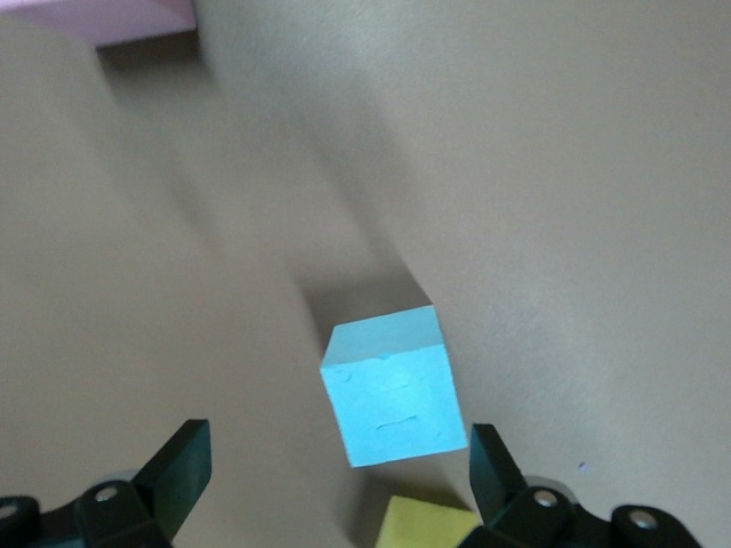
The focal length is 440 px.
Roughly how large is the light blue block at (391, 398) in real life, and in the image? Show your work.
Real span ≈ 7.9 cm
Edge pixels: (374, 318), (405, 458)
Span in the image = √((405 - 374)² + (458 - 318)²) = 143 px
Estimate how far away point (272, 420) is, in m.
0.292
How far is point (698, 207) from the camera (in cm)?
23.9
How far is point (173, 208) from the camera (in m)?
0.257
